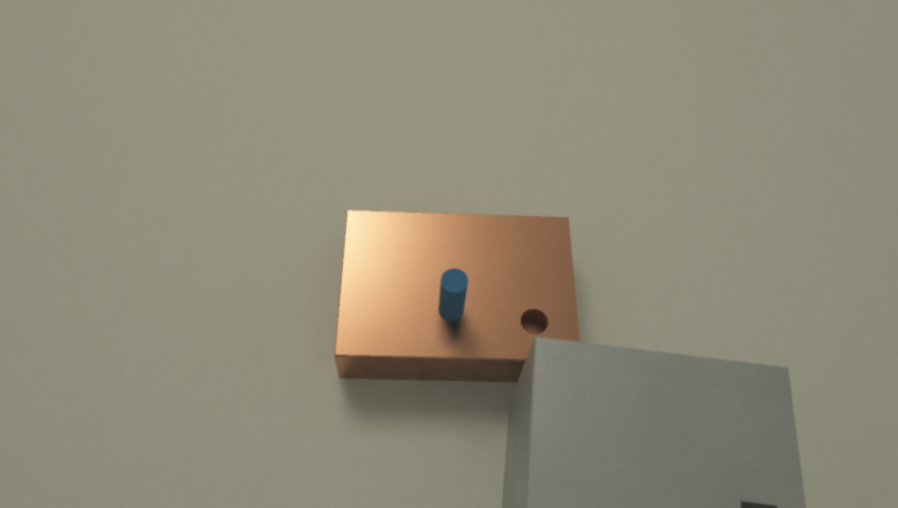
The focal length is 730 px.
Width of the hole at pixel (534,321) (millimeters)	10 mm
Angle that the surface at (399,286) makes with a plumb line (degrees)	90 degrees
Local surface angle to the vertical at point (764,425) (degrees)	90 degrees
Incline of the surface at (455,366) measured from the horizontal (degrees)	90 degrees
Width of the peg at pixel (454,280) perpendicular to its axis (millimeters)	9 mm
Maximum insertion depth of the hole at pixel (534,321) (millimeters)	8 mm
